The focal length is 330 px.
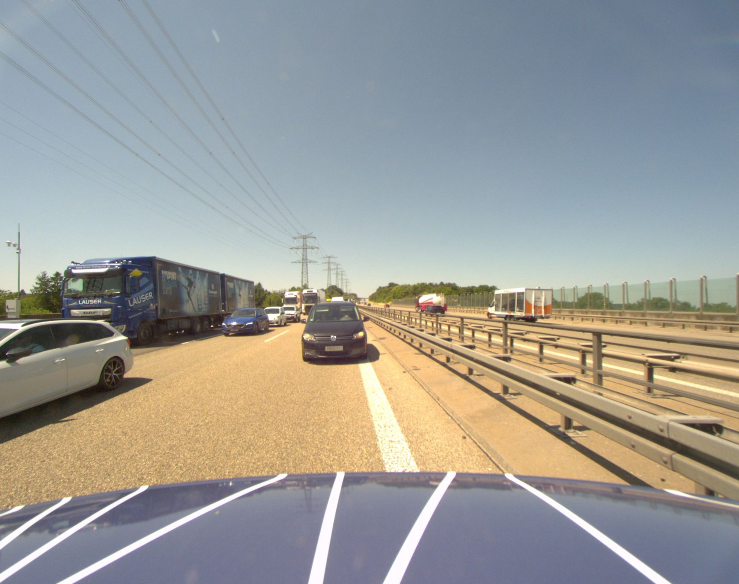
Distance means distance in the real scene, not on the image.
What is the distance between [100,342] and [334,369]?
16.2 feet

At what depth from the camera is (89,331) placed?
5665 millimetres

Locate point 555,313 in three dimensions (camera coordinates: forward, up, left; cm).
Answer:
(2636, -167, -1395)

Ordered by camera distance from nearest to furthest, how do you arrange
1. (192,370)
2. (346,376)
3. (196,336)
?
(346,376) → (192,370) → (196,336)

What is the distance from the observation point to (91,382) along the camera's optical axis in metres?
5.25

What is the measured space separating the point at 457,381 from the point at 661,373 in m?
2.90

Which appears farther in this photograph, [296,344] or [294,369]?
[296,344]

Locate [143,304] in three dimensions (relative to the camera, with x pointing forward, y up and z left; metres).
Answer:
(13.06, -0.52, 9.65)

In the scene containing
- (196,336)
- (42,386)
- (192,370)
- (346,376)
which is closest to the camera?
(42,386)

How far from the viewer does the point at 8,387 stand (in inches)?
151

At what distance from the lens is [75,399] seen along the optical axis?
4.88m

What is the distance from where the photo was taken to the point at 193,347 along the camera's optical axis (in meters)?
13.1

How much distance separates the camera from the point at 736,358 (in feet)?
37.9

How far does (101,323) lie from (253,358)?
6752 millimetres

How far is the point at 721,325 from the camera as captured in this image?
21596 mm

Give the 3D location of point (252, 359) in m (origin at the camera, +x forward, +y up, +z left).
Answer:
(9.84, -2.12, 3.71)

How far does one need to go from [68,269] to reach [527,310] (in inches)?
1185

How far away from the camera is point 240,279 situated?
85.8 ft

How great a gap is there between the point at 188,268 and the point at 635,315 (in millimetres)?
33733

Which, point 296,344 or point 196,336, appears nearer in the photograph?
point 296,344

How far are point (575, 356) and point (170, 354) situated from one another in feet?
39.8

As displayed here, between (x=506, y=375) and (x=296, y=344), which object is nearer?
(x=506, y=375)

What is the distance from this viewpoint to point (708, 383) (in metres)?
4.28
